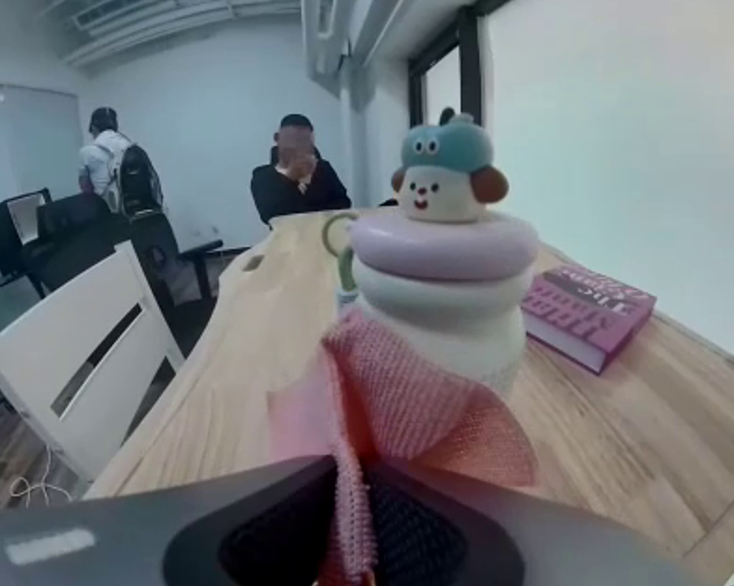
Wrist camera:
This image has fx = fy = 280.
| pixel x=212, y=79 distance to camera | 247 centimeters |
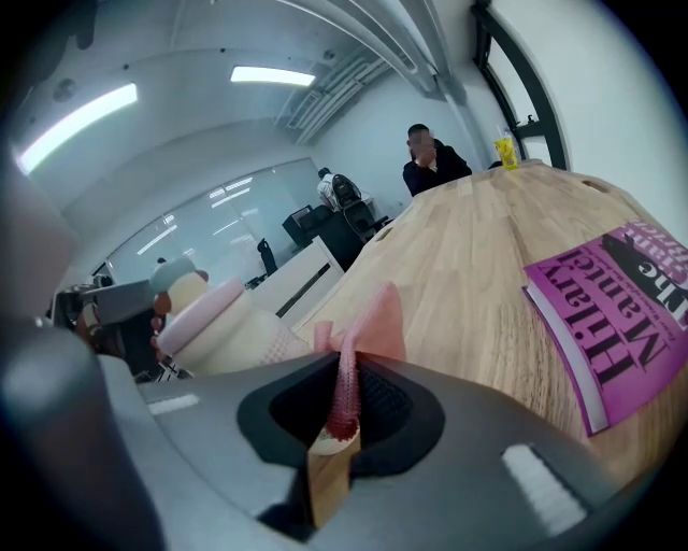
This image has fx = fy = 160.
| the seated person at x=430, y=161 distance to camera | 92 centimeters |
